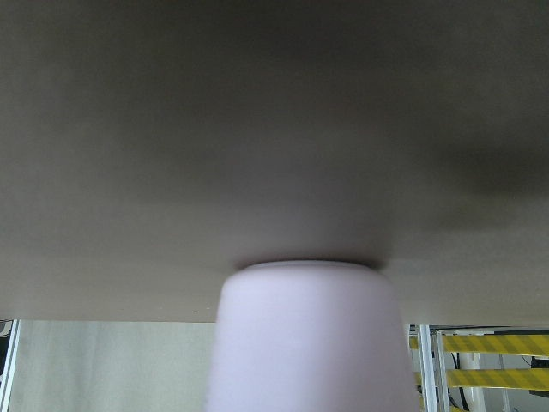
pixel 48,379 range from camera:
102.7 cm
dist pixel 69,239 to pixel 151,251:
2.0 cm
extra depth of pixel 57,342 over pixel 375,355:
95.1 cm
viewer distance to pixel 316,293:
10.9 cm
